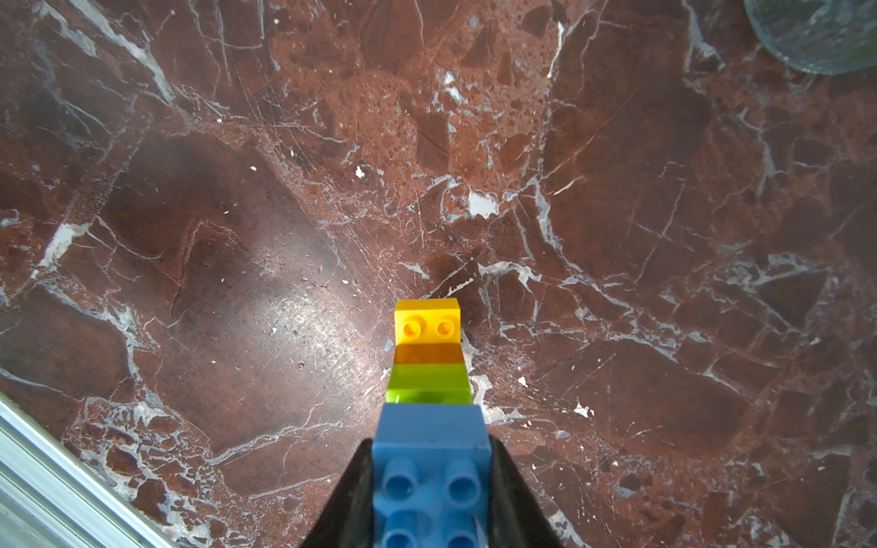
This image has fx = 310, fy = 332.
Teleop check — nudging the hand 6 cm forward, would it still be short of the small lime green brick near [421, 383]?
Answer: No
